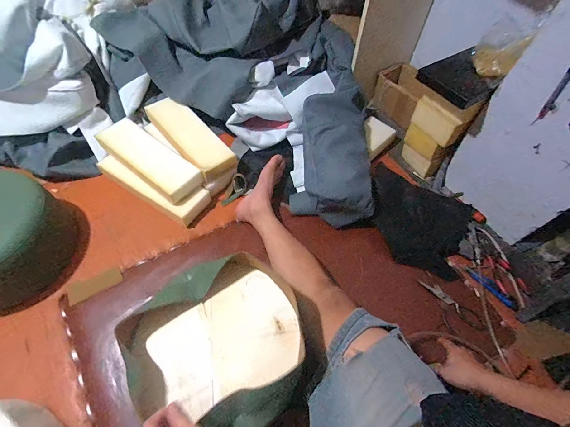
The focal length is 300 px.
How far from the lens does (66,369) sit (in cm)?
69.1

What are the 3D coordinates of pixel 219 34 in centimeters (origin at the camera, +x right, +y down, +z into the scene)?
(-20.8, -57.1, 94.1)

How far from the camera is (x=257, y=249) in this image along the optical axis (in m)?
0.838

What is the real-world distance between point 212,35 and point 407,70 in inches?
27.35

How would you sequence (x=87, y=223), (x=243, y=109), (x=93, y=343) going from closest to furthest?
1. (x=93, y=343)
2. (x=87, y=223)
3. (x=243, y=109)

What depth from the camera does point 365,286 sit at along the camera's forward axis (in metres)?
0.839

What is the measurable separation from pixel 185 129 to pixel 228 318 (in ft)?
2.046

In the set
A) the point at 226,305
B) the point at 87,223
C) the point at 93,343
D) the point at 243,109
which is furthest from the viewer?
the point at 243,109

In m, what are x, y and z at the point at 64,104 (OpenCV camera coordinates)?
(-0.676, -0.334, 0.910)

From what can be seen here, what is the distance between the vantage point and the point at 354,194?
0.821 m

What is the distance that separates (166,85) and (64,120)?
333mm

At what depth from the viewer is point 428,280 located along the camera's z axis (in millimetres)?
817

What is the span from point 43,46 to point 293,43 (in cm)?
71.9

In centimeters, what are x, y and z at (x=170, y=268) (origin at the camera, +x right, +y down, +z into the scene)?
(-31.8, 15.5, 82.4)

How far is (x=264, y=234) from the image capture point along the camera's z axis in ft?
2.820

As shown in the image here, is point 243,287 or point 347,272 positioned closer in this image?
point 243,287

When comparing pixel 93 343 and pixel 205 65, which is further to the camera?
pixel 205 65

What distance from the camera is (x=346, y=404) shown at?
0.495 m

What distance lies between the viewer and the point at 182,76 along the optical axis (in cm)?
99.8

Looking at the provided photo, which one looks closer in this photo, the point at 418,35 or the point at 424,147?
the point at 424,147

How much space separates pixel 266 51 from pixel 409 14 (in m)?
0.507

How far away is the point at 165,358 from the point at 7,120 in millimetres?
889

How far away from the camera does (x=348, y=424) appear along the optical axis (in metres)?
0.472
